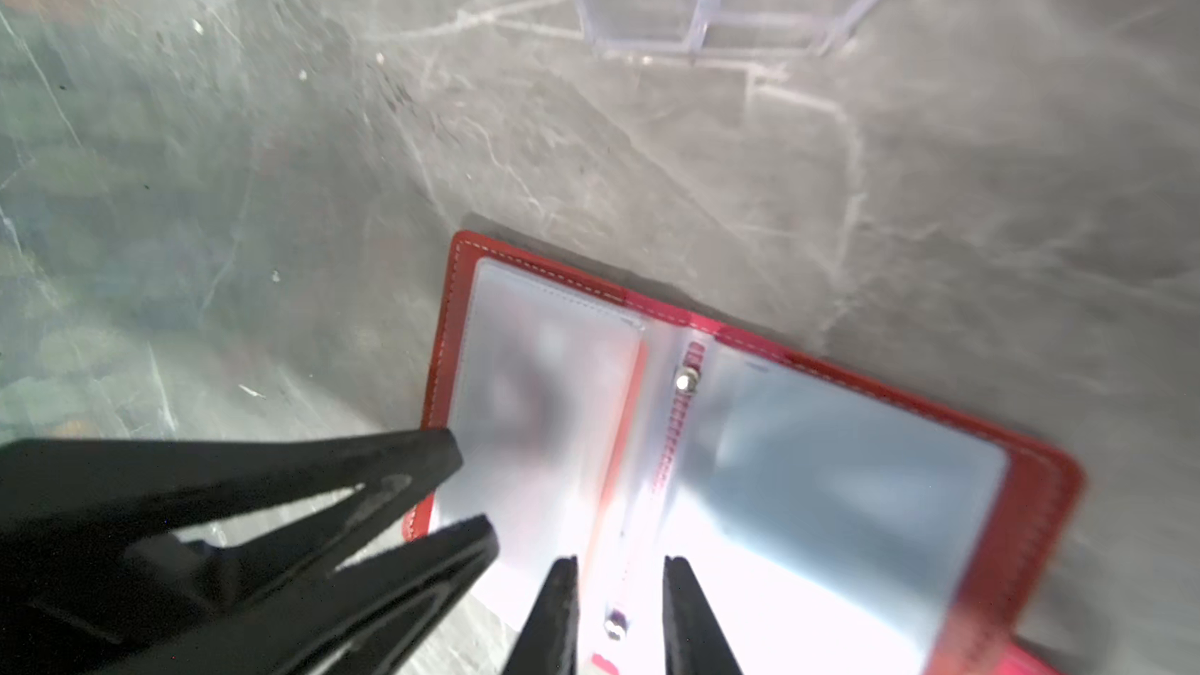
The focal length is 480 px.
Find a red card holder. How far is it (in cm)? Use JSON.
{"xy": [862, 516], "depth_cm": 11.1}
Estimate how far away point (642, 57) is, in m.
0.124
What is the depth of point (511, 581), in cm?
15.4
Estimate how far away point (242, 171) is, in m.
0.197
